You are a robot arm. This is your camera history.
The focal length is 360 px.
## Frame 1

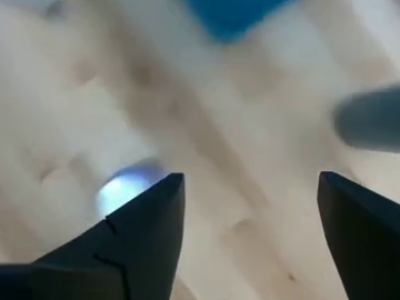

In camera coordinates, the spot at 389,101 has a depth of 22.5 cm.
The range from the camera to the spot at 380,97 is 24.3 cm.
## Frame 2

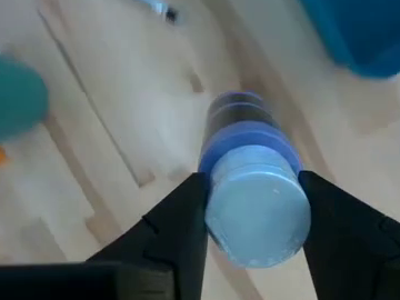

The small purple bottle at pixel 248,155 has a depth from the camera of 10.1 cm.
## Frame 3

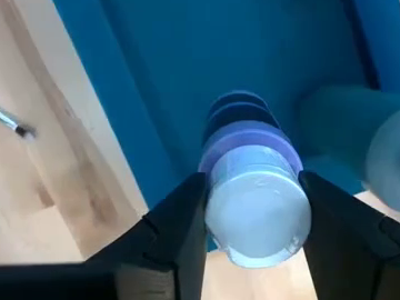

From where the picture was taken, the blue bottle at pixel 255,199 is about 9.3 cm away.
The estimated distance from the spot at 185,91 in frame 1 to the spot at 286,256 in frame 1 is 16.6 cm.
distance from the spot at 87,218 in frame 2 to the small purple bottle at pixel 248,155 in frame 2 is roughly 24.6 cm
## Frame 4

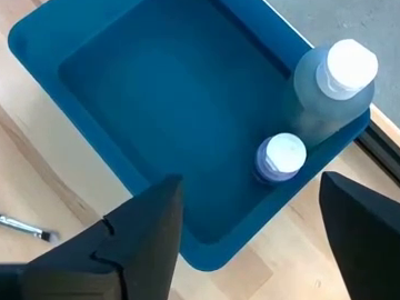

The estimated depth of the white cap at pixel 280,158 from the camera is 23.8 cm.
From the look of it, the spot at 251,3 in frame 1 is 30.7 cm from the camera.
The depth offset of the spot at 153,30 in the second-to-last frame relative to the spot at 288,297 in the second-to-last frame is -4.8 cm.
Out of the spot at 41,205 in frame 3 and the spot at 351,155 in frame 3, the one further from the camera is the spot at 41,205 in frame 3.
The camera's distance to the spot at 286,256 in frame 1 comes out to 31.6 cm.
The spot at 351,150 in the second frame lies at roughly 28.3 cm from the camera.
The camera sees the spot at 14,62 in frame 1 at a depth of 31.0 cm.
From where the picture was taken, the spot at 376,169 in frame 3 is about 14.7 cm away.
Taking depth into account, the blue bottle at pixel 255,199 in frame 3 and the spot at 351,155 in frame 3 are 9.6 cm apart.
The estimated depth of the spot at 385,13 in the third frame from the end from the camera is 26.5 cm.
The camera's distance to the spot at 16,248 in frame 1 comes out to 31.6 cm.
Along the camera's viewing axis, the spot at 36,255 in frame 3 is 31.5 cm out.
